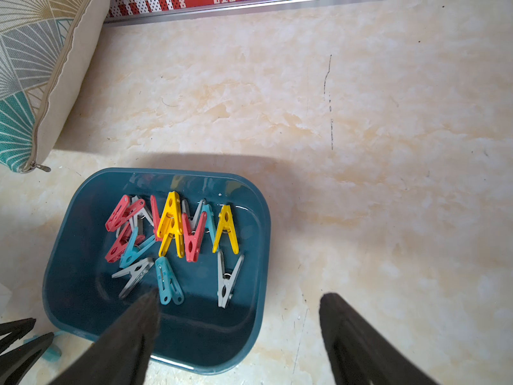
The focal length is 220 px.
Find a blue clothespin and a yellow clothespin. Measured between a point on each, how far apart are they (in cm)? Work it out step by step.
Blue clothespin: pixel (170, 292), depth ≈ 24.8 cm
Yellow clothespin: pixel (170, 225), depth ≈ 26.9 cm
Difference in the image plane ≈ 6.9 cm
Depth difference = 26.9 - 24.8 = 2.1 cm
Total distance = sqrt(difference in the image plane^2 + depth difference^2) = sqrt(6.9^2 + 2.1^2) = 7.2 cm
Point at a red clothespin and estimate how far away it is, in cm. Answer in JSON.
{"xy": [119, 246], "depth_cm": 28.7}
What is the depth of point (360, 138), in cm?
27.2
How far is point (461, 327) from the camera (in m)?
0.20
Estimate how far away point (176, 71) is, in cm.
38.8
